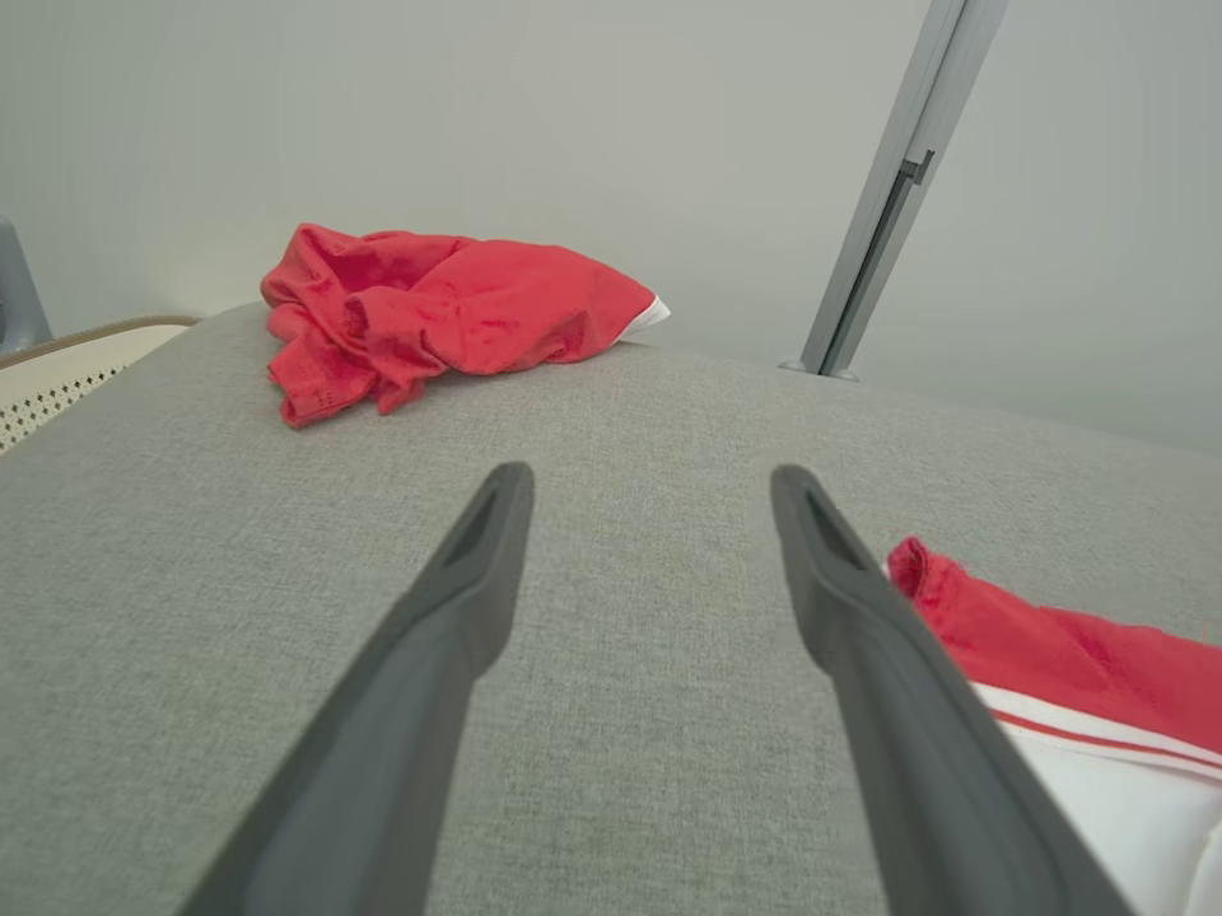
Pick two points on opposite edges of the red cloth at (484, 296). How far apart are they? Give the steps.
Physical span: about 22.5 cm
Opposite edges: (270, 330), (623, 275)
Span in the image = sqrt((623 - 270)^2 + (330 - 275)^2) = 357 px
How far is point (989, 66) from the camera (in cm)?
59.8
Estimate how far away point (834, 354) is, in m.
0.80
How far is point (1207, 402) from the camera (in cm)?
79.2
